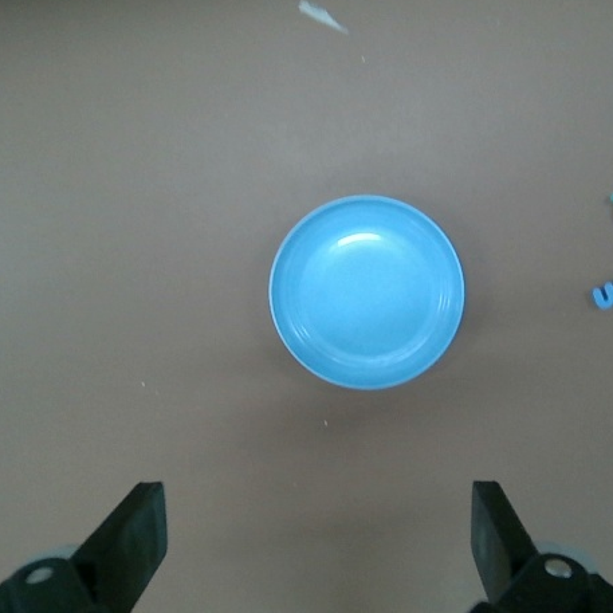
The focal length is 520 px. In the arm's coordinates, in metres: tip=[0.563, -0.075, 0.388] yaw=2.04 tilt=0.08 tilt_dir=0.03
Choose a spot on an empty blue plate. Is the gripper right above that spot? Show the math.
Empty blue plate: pixel (365, 291)
Where the gripper would land: (356, 296)
Error right in the picture ≈ 0.009 m
Error up in the picture ≈ 0.004 m
Picture right, in the arm's axes = (cos(yaw), sin(yaw)) = (cos(2.04), sin(2.04)) = (-0.452, 0.892)
Picture up, in the arm's axes = (-sin(yaw), cos(yaw)) = (-0.892, -0.452)
Move = error right × picture right + error up × picture up = 0.009 × (-0.452, 0.892) + 0.004 × (-0.892, -0.452) = (-0.008, 0.006) m
Goal = tip + move = (0.563, -0.075) + (-0.008, 0.006) = (0.555, -0.069) m
Length of the move = √((-0.008)² + 0.006²) = 0.010 m
Lined up (within 0.02 m)? 0.010 < 0.02, so yes
